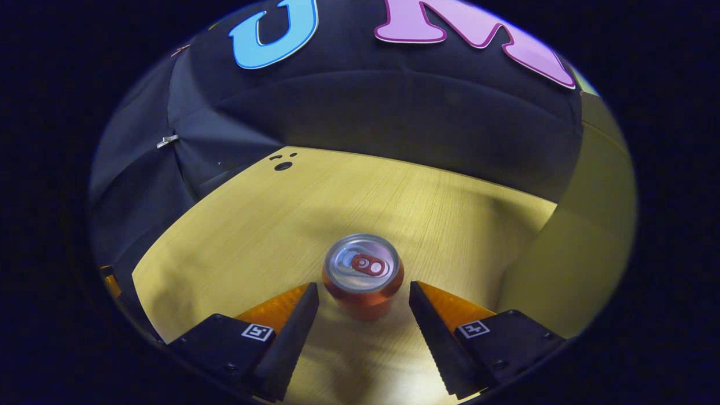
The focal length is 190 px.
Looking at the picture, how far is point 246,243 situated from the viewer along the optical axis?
0.894ft

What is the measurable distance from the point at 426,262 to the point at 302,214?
227 millimetres

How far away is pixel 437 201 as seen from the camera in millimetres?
321

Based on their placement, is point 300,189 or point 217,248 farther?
point 300,189

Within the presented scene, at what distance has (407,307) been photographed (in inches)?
7.00

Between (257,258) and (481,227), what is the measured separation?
37.0 centimetres

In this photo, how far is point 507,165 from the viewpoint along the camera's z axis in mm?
292

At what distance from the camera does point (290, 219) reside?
31.6 centimetres

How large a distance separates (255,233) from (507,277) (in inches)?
16.61

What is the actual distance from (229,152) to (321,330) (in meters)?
0.736

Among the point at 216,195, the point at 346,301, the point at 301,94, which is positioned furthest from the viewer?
the point at 216,195

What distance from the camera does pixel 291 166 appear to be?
48.5 centimetres

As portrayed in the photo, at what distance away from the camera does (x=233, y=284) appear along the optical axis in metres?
0.207

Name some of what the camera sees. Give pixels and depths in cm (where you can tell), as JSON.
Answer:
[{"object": "wooden table", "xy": [268, 226], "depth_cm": 30.4}, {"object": "pale green bin", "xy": [592, 226]}, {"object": "orange pop can", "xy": [362, 278], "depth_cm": 10.9}]

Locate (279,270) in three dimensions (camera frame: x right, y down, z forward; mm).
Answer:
(-114, 109, 231)

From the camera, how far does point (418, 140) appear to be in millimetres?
361

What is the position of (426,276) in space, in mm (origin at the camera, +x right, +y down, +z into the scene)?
(85, 107, 209)

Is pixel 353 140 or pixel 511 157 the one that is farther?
pixel 353 140
